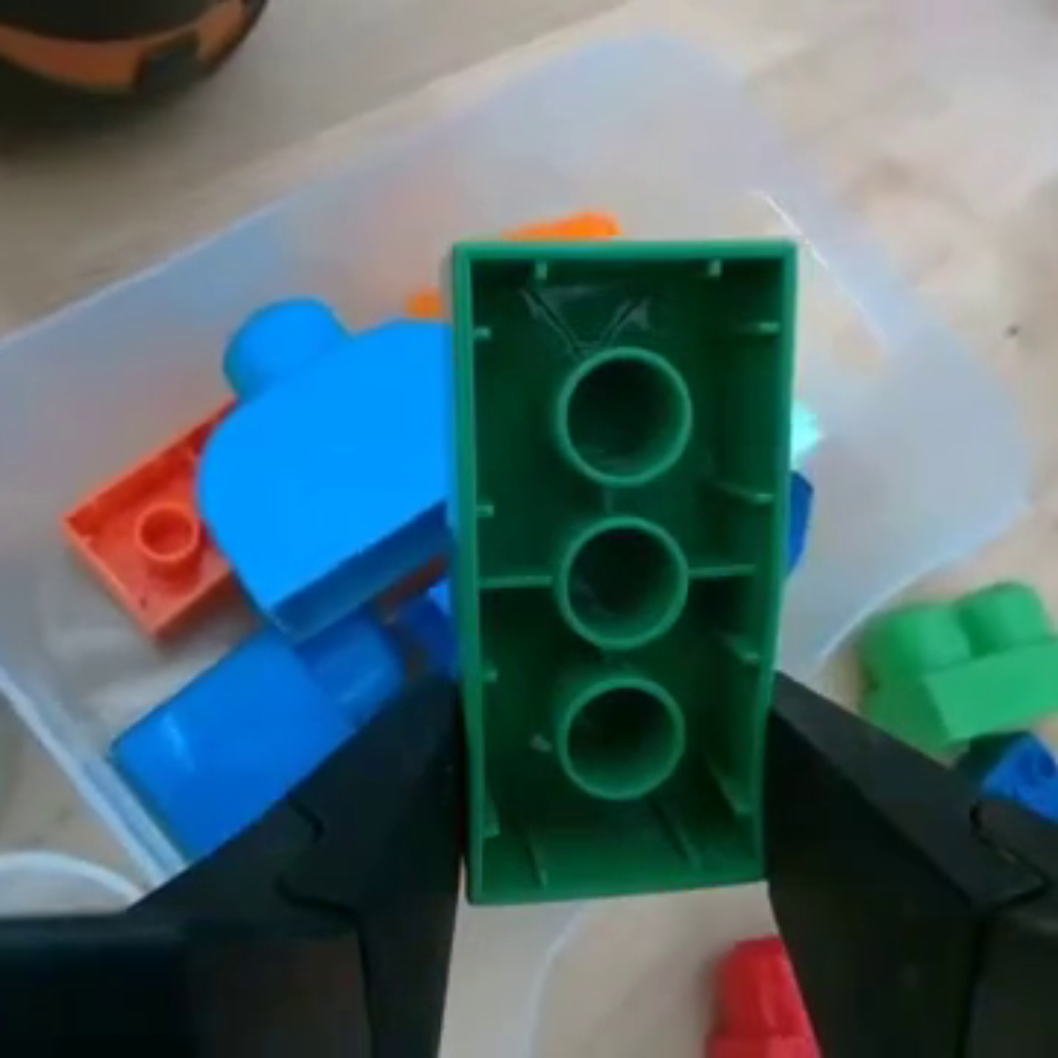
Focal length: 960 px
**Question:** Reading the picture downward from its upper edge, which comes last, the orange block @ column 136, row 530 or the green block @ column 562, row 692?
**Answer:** the green block

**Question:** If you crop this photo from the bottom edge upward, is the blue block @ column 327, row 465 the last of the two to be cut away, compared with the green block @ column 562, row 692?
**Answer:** yes

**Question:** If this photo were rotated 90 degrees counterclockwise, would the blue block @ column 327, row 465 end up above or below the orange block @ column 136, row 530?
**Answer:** above

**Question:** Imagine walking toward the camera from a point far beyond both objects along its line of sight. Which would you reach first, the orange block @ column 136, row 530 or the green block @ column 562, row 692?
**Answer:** the orange block

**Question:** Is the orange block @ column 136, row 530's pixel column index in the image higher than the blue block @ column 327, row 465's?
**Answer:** no

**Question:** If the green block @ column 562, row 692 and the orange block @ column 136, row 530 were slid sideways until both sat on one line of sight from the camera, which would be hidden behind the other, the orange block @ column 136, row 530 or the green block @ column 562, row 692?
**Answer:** the orange block

